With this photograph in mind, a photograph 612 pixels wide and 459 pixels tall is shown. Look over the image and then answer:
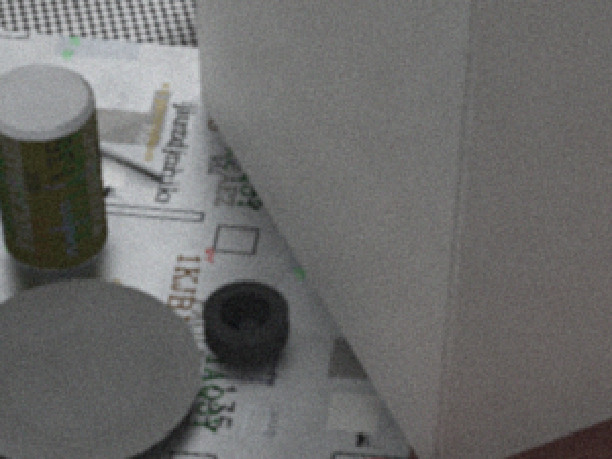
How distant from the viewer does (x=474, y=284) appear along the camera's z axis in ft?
3.44

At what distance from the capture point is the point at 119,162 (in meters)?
1.35

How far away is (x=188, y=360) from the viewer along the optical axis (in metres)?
1.21

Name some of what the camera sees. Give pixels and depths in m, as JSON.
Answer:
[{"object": "can", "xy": [47, 166], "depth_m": 1.211}]

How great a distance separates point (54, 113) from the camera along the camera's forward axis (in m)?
1.21

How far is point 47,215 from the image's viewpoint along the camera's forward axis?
1240 millimetres

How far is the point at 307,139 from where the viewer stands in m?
1.20
